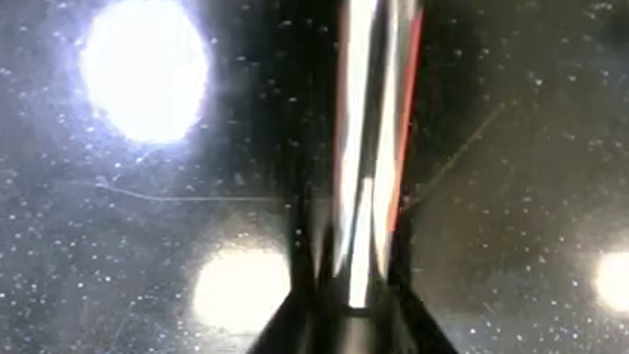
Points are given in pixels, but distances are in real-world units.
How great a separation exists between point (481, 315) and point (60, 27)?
0.09 m

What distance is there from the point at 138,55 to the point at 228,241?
0.04 m

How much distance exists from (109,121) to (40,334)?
0.05 m

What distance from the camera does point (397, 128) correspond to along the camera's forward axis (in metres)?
0.07

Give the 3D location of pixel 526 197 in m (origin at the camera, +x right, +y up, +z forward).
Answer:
(0.037, -0.004, 0.082)

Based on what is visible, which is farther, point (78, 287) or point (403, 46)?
point (78, 287)

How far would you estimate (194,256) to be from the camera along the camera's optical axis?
0.09 meters

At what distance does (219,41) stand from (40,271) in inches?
2.31

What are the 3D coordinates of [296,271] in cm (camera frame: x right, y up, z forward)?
(-0.3, -1.8, 9.3)

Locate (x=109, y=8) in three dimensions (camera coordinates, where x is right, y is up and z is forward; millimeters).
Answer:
(-29, 24, 69)

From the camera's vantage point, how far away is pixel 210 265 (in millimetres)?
93

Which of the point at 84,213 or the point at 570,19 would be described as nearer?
the point at 570,19

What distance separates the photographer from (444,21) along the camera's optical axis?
6.7cm

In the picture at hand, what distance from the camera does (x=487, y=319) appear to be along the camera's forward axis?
98mm

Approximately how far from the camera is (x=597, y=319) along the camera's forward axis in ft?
0.32

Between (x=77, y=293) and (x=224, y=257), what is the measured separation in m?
0.03

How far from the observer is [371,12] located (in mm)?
64

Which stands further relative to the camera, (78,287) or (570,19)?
(78,287)

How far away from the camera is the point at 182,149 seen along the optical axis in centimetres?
8.1

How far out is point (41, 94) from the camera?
3.02 inches
